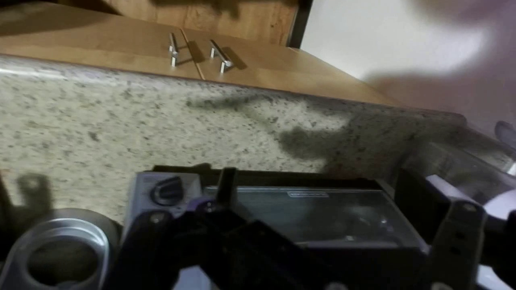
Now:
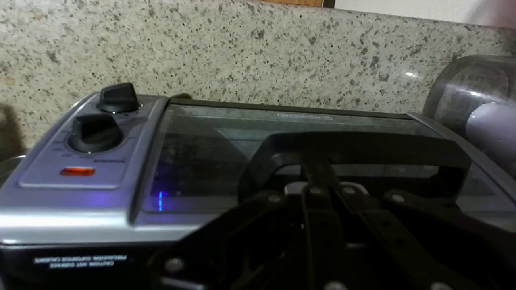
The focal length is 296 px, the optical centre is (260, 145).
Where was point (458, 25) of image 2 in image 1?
[418, 113]
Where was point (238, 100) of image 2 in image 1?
[249, 167]
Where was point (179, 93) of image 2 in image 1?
[201, 162]
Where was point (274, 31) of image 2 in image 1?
[286, 117]
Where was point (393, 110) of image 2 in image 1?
[365, 171]
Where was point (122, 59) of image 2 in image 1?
[157, 137]
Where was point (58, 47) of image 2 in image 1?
[100, 129]
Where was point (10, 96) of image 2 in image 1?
[48, 167]
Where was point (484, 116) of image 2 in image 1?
hidden
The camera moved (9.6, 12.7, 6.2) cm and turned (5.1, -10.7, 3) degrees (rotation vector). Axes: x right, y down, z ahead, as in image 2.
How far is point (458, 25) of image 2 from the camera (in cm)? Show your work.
Same point in image 1: (418, 113)
Lens distortion: small
Corrected for the turn = (418, 113) rotated by (-5.1, 10.7, -3) degrees = (495, 126)
Disparity in y = 126 − 25 = 101 px
Pixels from centre = 126 − 145 = -19 px
Depth = (focal length × move down − pixels from centre × move ahead) / disparity = (296 × 12.7 − (-19) × 6.2) / 101 = (3759.2 − (-117.8)) / 101 = 3877 / 101 = 38.4 cm
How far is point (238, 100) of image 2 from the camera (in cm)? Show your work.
Same point in image 1: (249, 167)
Lens distortion: small
Corrected for the turn = (249, 167) rotated by (-5.1, 10.7, -3) degrees = (307, 193)
Disparity in y = 193 − 100 = 93 px
Pixels from centre = 193 − 145 = 48 px
Depth = (focal length × move down − pixels from centre × move ahead) / disparity = (296 × 12.7 − 48 × 6.2) / 93 = (3759.2 − 297.6) / 93 = 3461.6 / 93 = 37.2 cm
